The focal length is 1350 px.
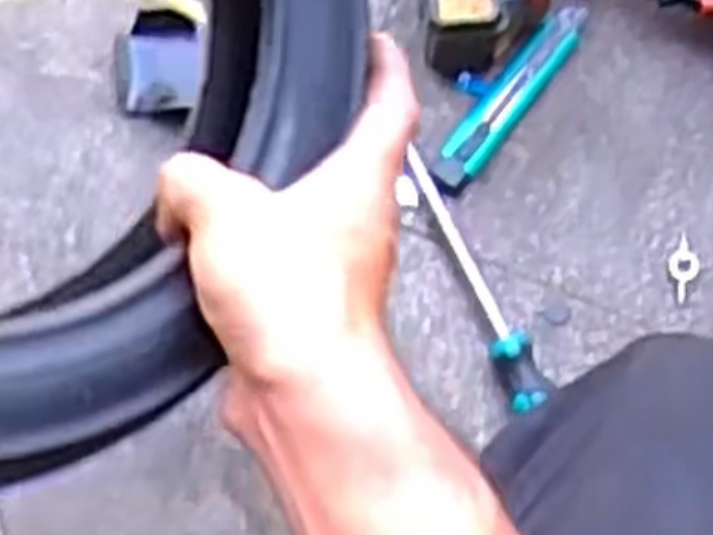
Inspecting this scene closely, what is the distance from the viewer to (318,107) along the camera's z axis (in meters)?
0.51

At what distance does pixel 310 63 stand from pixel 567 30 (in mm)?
427

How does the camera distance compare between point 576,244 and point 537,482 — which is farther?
point 576,244

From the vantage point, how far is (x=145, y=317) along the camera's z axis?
1.494ft

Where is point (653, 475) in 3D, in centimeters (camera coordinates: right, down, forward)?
(12.5, 8.8, 56.4)

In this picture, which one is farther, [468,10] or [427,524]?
[468,10]

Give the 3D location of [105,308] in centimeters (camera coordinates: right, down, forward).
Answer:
(-8.3, 1.4, 45.2)

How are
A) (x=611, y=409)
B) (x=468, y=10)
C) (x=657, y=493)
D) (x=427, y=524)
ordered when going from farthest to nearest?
(x=468, y=10) > (x=611, y=409) > (x=657, y=493) > (x=427, y=524)

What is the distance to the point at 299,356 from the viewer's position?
424 millimetres

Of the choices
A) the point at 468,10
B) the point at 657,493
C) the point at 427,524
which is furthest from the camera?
the point at 468,10

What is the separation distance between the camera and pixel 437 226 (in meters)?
0.88

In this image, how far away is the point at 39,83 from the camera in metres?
0.91

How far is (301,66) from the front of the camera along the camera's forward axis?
50.8 centimetres

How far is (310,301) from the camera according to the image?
1.425ft

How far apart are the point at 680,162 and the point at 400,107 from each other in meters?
0.44

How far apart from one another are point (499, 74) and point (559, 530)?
1.329 feet

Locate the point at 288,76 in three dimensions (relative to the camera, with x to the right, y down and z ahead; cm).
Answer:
(-2.5, -7.1, 50.5)

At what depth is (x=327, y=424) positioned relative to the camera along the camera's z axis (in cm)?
41.7

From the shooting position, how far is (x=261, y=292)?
0.43m

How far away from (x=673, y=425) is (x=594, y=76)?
0.39 m

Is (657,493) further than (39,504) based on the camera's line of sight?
No

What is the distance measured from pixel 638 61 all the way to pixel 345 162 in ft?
1.57

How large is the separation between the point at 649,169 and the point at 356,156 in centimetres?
45.5
